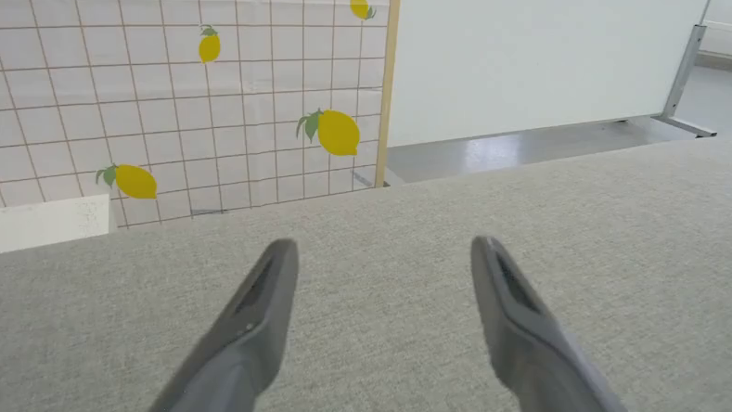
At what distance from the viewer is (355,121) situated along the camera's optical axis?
2.671 feet

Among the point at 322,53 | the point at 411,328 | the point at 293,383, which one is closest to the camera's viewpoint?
the point at 293,383

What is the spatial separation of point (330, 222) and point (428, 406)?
0.428 ft

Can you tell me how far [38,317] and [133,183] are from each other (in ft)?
1.883

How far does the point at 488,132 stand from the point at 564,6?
1.135ft

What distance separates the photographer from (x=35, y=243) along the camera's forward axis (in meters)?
0.570

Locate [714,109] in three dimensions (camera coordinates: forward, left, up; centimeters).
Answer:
(194.1, -151.5, 42.4)

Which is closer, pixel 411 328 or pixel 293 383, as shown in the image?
pixel 293 383

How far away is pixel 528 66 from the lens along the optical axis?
3.791 ft

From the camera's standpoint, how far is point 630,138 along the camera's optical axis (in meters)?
1.485

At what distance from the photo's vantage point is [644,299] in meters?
0.206

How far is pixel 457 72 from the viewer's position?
3.505 feet

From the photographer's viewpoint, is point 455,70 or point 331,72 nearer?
point 331,72

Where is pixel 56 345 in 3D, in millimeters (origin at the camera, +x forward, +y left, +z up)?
(162, 114, -51)

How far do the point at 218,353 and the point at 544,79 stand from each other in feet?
4.203

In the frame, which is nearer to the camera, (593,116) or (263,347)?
(263,347)

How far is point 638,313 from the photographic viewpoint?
19.7cm

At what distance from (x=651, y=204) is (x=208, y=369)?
315mm

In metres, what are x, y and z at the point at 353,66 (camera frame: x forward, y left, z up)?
(0.762, 0.021, 0.234)

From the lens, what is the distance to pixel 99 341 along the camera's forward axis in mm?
166

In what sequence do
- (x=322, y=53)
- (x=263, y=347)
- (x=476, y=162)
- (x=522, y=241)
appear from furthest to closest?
(x=476, y=162)
(x=322, y=53)
(x=522, y=241)
(x=263, y=347)

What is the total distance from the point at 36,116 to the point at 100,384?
1.959 ft

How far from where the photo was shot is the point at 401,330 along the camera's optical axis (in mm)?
178
